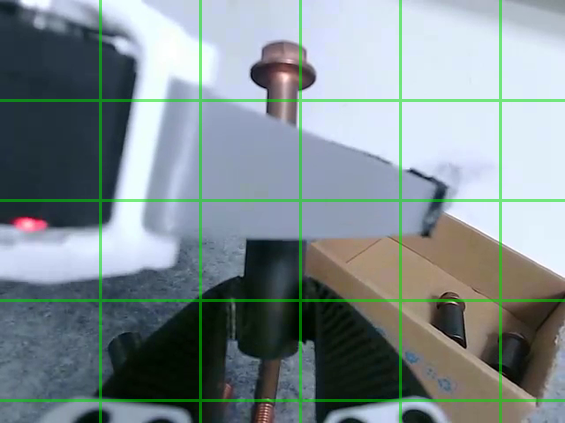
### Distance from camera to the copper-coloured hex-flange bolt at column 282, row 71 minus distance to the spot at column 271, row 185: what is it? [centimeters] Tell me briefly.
About 5.2 cm.

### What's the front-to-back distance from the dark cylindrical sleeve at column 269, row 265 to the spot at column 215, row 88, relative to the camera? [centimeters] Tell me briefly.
The gap is 47.4 cm.

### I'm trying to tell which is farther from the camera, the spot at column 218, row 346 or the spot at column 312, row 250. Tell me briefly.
The spot at column 312, row 250, by depth.

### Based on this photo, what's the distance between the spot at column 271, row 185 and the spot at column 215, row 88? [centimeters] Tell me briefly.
About 56.1 cm, straight-line.

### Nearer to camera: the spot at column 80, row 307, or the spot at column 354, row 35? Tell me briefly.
Should be the spot at column 80, row 307.

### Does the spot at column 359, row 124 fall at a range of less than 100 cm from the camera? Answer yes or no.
yes

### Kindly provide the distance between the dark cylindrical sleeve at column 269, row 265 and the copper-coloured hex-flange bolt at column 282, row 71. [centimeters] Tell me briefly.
Straight line: 5.6 cm.

